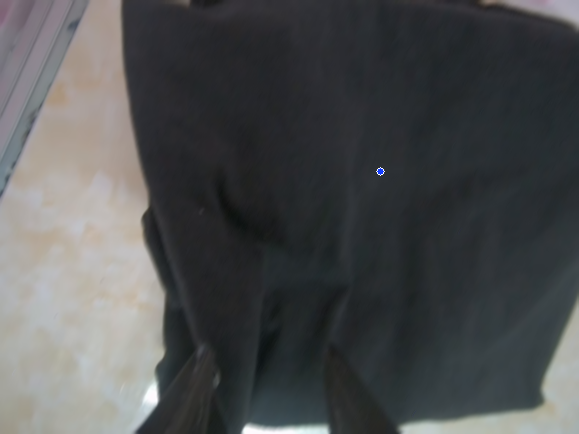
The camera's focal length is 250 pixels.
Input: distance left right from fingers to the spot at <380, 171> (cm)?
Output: For the spot at <380, 171>: 6.5 cm to the right.
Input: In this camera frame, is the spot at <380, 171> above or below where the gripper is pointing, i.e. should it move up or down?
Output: I'd say up.
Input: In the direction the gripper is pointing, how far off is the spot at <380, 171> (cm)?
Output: Around 7.2 cm to go.
